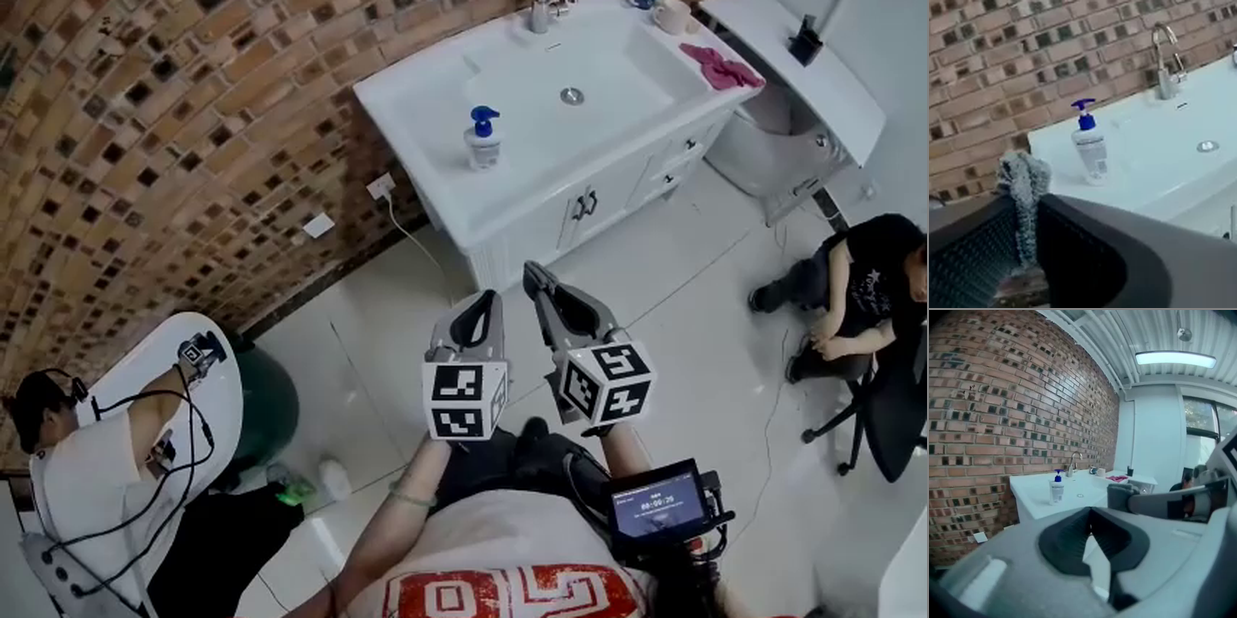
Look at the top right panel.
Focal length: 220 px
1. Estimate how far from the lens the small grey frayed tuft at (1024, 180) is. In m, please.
0.109
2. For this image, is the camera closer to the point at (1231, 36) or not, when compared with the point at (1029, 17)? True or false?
False
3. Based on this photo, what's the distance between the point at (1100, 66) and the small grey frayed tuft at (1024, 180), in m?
0.707
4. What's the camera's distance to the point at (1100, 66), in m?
0.739
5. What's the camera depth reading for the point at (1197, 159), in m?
0.540
